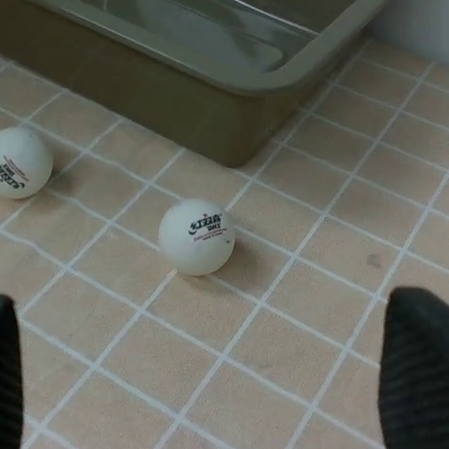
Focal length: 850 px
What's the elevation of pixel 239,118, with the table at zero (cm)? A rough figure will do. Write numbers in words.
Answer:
five centimetres
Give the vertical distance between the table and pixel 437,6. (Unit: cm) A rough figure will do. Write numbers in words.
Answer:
four centimetres
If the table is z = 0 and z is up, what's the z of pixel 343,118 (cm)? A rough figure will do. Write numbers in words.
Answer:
zero centimetres
